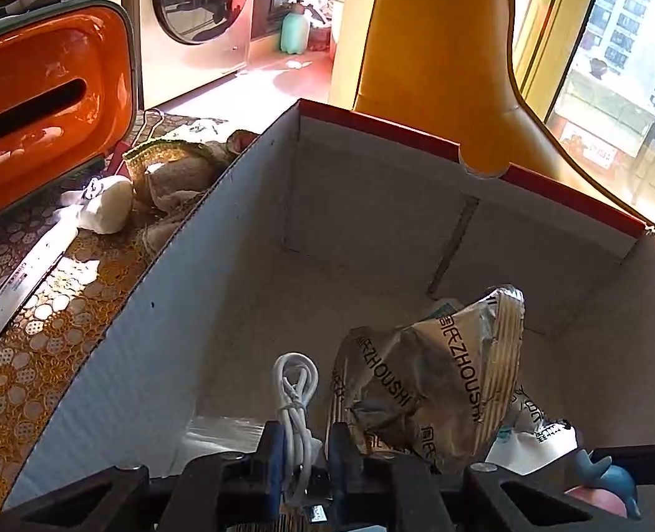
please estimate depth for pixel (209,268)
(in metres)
0.182 metres

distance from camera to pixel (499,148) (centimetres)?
48.7 centimetres

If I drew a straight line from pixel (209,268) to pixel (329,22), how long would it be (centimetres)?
224.0 centimetres

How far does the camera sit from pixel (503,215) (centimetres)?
23.9 centimetres

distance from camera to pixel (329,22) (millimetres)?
2072 millimetres

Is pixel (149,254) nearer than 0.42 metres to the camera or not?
yes

